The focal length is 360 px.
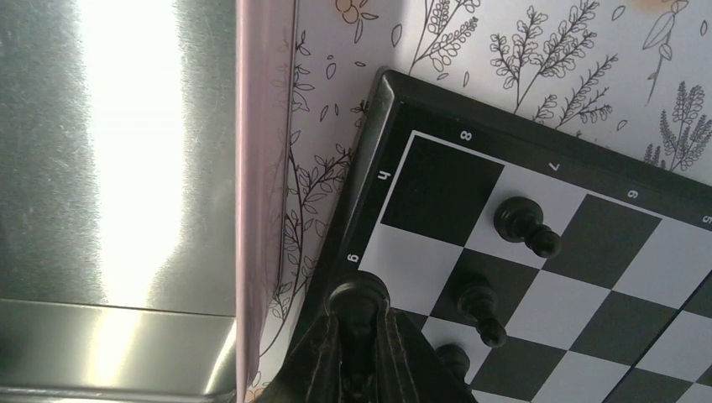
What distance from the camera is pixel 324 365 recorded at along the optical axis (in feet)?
0.210

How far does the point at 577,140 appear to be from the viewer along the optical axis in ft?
0.386

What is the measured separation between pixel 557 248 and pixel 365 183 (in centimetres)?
5.9

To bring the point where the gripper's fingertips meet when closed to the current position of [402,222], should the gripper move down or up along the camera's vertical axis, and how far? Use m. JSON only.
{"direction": "up", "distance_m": 0.028}

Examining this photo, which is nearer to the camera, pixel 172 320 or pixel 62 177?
pixel 62 177

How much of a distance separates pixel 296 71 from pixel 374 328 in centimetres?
8.3

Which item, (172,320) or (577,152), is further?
(172,320)

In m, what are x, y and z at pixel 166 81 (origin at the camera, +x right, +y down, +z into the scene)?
(-0.061, -0.039, 0.114)

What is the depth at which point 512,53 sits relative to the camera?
117mm

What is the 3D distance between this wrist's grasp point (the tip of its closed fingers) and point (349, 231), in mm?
37

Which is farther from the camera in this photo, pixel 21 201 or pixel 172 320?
pixel 172 320

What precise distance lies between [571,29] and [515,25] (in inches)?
0.73

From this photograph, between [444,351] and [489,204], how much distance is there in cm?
6.3

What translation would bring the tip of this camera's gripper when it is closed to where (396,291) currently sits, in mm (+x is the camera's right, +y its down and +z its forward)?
(12, -2, 37)

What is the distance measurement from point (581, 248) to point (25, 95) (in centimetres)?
19.3

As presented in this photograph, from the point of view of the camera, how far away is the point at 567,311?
0.459ft

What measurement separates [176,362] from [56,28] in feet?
0.442

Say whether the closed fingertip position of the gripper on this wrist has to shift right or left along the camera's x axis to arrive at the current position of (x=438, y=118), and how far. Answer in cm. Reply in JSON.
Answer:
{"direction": "right", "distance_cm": 2.3}

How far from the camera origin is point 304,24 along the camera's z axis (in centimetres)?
11.2

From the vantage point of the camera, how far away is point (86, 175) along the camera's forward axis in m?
0.125

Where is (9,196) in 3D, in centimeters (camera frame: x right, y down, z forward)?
(-12.3, -0.3, 12.6)

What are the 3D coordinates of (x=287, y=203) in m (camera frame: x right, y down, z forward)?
(-0.026, 0.000, 0.136)

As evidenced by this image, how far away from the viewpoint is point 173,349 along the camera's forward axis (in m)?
0.157

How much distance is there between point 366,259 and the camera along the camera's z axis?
5.00 inches

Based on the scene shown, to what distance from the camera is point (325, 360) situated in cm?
6.6
